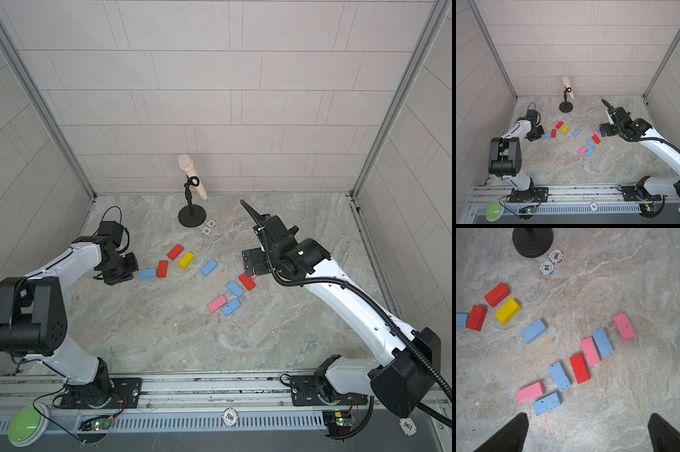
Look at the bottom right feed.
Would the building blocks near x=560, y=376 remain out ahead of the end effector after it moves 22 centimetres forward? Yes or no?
No
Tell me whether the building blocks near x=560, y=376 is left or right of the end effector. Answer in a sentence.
Pretty sure it's left.
